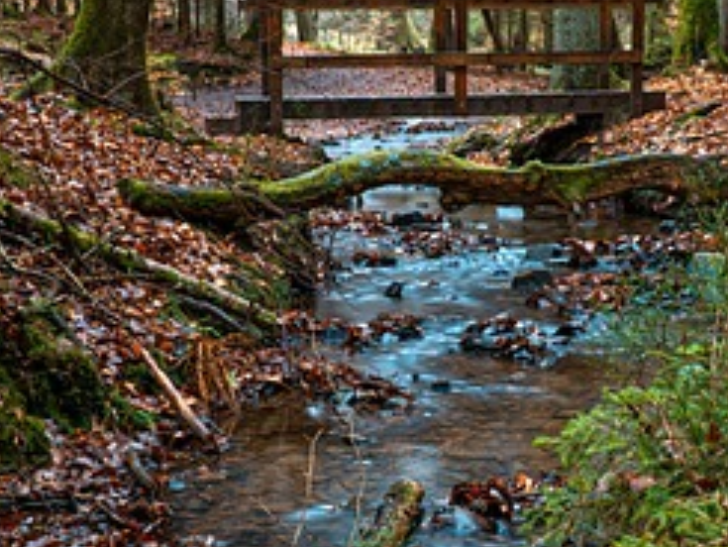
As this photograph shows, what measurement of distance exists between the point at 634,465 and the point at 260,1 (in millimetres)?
10103

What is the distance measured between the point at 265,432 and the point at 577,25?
40.1 ft

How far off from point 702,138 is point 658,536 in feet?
33.5

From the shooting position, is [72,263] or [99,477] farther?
[72,263]

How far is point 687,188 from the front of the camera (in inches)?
436

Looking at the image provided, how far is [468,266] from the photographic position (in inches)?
473

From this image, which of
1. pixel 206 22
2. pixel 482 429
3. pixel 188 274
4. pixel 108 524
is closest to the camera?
pixel 108 524

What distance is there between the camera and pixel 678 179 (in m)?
11.4

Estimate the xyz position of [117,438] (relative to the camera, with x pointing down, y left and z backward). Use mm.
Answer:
(957, 1413, -6616)

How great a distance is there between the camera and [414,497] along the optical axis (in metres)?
5.57

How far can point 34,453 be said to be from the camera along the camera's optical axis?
610 cm

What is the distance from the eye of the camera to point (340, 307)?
1028cm

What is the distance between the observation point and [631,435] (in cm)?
484

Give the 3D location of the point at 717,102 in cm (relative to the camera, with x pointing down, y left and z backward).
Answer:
(-230, -480, -1523)

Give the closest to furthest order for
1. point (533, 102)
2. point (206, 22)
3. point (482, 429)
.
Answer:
point (482, 429) < point (533, 102) < point (206, 22)

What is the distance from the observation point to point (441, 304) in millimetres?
10365

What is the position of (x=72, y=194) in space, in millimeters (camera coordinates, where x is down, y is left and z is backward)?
(-623, 2332, -9380)

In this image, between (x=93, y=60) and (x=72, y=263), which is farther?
(x=93, y=60)

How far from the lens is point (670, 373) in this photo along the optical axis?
18.7 feet

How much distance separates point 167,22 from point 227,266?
2155 cm

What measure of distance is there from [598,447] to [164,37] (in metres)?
23.3

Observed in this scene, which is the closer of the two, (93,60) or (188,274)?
(188,274)

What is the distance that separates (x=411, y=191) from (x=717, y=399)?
1319cm
